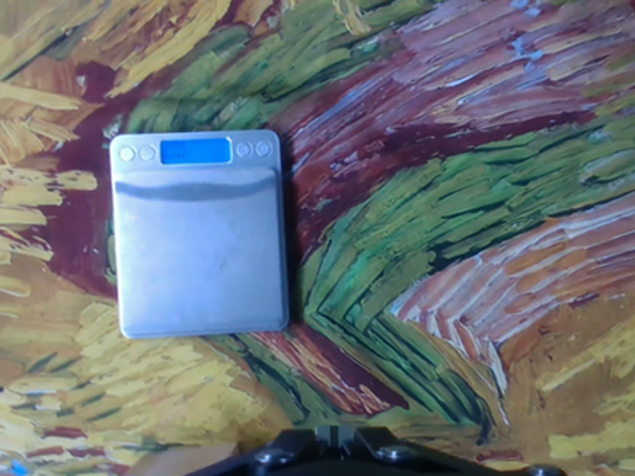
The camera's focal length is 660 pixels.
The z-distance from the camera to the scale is 395 millimetres.
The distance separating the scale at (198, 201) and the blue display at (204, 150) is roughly 31 millimetres.
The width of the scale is 100 millimetres.
